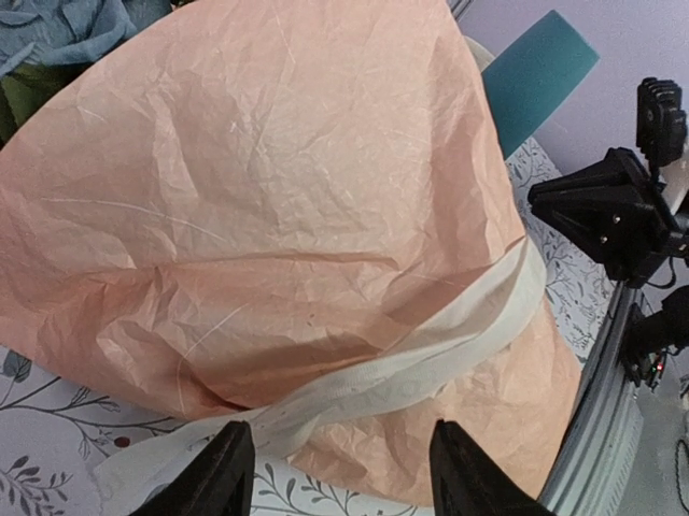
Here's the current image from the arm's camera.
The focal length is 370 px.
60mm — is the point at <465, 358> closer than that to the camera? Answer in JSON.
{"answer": false}
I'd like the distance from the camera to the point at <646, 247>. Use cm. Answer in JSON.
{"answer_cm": 19.9}
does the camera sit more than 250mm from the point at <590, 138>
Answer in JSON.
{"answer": true}
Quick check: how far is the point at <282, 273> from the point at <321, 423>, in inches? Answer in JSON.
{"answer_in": 2.4}
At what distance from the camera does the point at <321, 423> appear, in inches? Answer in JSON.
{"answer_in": 4.8}
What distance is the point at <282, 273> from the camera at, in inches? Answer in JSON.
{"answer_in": 5.8}
